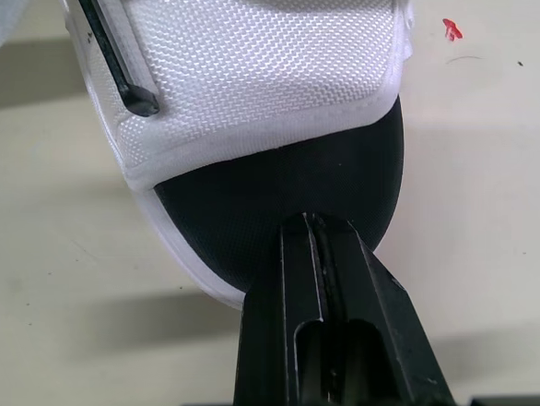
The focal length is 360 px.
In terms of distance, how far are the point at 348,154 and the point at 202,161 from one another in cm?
4.7

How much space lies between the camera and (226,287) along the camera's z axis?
0.102 m

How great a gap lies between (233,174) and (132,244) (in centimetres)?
3.6

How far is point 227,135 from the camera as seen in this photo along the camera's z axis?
0.087m

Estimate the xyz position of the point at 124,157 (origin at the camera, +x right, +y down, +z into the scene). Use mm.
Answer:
(-37, -12, 93)

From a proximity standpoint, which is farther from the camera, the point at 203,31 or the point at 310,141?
the point at 310,141

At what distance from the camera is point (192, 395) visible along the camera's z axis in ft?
0.329

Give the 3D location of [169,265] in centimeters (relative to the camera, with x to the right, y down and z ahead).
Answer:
(-3.0, 1.8, 10.7)

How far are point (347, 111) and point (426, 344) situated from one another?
2.26 inches

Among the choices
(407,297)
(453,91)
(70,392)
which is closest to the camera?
(407,297)

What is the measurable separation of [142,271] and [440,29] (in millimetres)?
166

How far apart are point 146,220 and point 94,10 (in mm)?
57

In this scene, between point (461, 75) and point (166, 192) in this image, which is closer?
point (166, 192)

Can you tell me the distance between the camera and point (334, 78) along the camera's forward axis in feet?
0.295

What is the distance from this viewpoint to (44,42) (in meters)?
0.115

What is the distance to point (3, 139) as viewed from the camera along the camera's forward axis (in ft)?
0.350

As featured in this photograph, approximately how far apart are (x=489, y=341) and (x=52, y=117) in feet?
0.537

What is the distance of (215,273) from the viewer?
0.335 feet

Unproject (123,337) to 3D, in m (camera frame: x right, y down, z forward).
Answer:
(-0.041, 0.037, 0.101)

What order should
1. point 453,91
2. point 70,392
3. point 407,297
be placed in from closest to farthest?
point 407,297 → point 70,392 → point 453,91

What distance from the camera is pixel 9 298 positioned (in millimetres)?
97

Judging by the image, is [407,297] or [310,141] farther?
[310,141]

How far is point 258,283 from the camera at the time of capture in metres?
0.072
